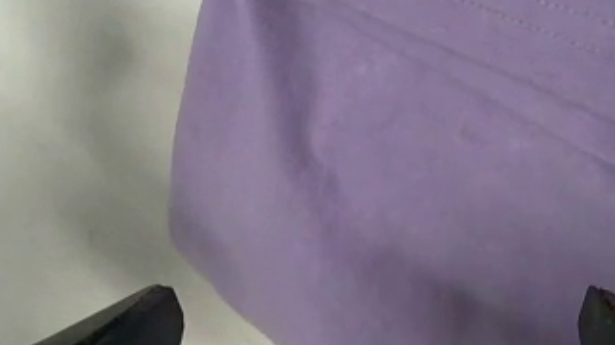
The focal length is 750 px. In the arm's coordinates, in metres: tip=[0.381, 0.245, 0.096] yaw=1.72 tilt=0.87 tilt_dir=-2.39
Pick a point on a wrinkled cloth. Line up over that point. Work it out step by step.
Wrinkled cloth: at (531, 52)
Going straight down, the gripper lands at: (517, 243)
Error right in the image ≈ 0.005 m
Error up in the image ≈ 0.050 m
Image right, in the arm's axes = (cos(yaw), sin(yaw)) = (cos(1.72), sin(1.72)) = (-0.149, 0.989)
Image up, in the arm's axes = (-sin(yaw), cos(yaw)) = (-0.989, -0.149)
Move = error right * image right + error up * image up = 0.005 * (-0.149, 0.989) + 0.050 * (-0.989, -0.149) = (-0.050, -0.003) m
Goal = tip + move = (0.381, 0.245) + (-0.050, -0.003) = (0.331, 0.242) m
Distance to move = sqrt((-0.050)^2 + (-0.003)^2) = 0.050 m
Lined up before the move (within 0.02 m)? 0.050 >= 0.02, so no
